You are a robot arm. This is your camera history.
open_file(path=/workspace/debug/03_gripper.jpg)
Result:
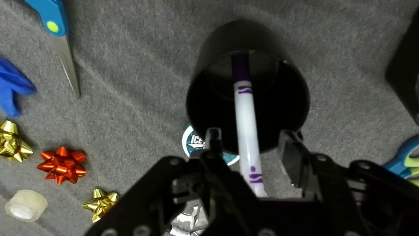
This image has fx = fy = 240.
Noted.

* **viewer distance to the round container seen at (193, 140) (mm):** 294
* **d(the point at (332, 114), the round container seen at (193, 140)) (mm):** 165
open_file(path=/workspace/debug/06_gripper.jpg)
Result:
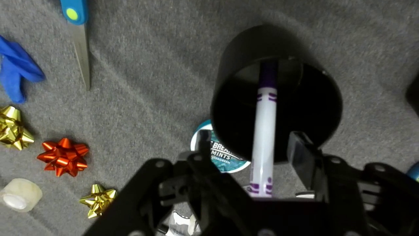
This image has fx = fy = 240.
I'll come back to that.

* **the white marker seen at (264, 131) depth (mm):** 173
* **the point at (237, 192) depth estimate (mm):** 90
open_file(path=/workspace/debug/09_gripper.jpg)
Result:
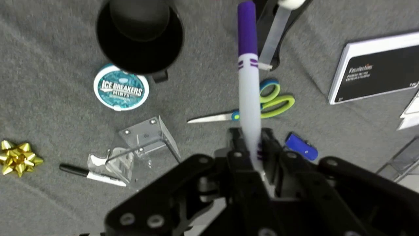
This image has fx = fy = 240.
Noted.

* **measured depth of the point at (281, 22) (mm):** 305
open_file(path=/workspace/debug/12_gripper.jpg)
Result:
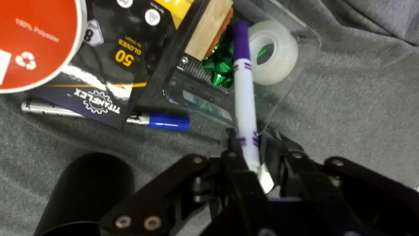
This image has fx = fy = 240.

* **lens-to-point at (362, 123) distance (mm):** 351
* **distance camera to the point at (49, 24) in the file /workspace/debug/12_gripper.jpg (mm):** 161
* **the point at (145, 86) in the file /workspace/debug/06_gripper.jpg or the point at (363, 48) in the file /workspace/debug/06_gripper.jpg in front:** point at (363, 48) in the file /workspace/debug/06_gripper.jpg
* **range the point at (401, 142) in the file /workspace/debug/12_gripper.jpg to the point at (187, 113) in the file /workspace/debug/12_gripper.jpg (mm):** 360
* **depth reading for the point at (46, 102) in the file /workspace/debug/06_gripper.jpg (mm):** 302
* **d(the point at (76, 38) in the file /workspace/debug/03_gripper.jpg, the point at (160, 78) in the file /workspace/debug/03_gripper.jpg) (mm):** 95
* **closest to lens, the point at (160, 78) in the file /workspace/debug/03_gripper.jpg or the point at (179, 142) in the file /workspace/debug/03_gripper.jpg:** point at (160, 78) in the file /workspace/debug/03_gripper.jpg
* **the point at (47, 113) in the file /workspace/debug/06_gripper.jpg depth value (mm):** 312
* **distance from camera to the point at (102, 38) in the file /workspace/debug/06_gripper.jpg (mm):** 248
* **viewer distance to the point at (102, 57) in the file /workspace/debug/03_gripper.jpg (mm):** 262
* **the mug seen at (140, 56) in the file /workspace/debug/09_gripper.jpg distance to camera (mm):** 296
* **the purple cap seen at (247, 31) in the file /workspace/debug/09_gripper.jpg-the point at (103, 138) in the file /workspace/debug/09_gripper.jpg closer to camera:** purple cap seen at (247, 31) in the file /workspace/debug/09_gripper.jpg
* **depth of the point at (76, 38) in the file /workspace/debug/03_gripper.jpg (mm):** 252
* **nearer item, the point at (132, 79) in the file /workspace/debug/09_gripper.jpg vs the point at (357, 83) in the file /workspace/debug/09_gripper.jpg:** point at (132, 79) in the file /workspace/debug/09_gripper.jpg
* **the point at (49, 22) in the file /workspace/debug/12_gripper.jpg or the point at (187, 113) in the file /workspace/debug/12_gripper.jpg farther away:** point at (187, 113) in the file /workspace/debug/12_gripper.jpg
